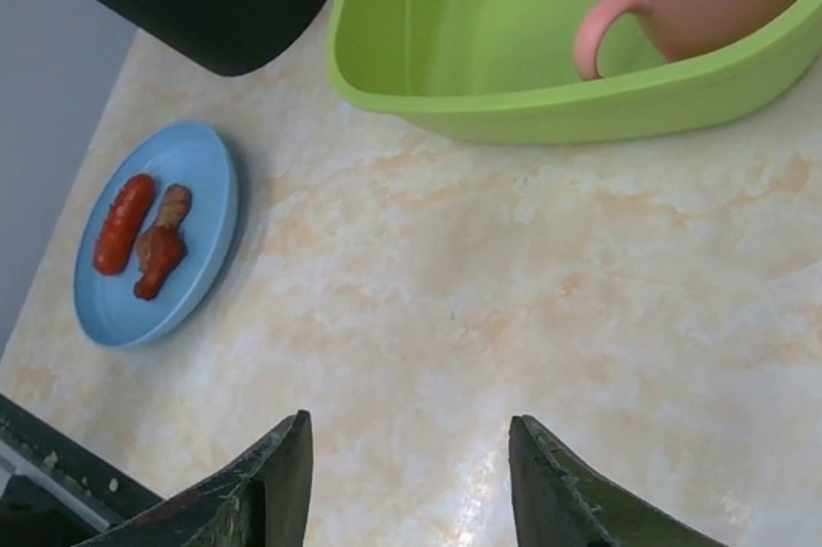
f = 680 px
Prompt: How far are the tips of the gripper jaws from the lime-green plastic tub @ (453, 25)?
Response: 37.6 cm from the fingertips.

